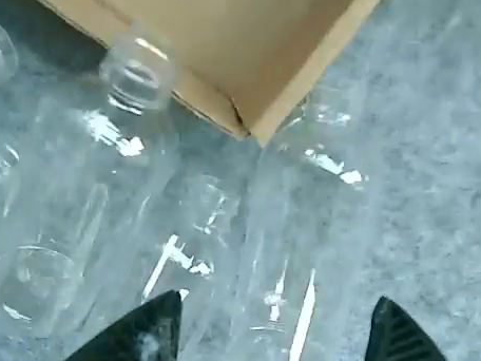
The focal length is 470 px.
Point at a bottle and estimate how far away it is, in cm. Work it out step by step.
Position in the image: (83, 188)
Edges: (26, 153), (139, 220)
Size in the image = √((139 − 26)² + (220 − 153)²) = 131 px
Real size ≈ 5.0 cm
Depth = focal length × real size ÷ size in the image = 470 × 5.0 ÷ 131 = 17.9 cm
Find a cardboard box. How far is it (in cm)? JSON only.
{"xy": [254, 32], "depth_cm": 16.6}
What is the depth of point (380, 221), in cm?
18.9
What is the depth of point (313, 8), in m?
0.16
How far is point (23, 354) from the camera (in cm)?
21.5
